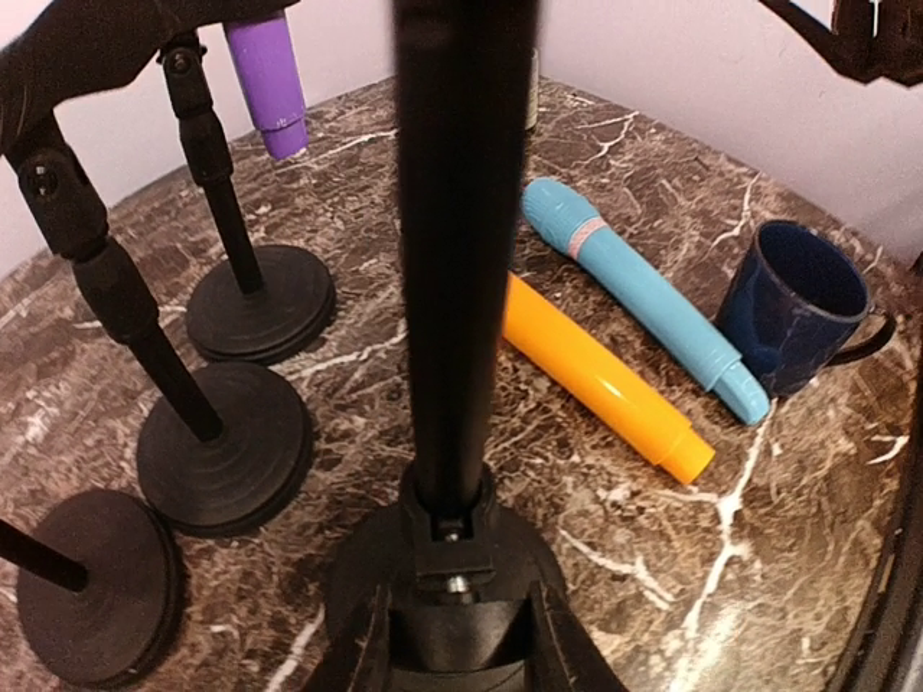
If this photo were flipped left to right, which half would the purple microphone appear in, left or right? Right.
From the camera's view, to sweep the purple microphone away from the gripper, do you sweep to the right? No.
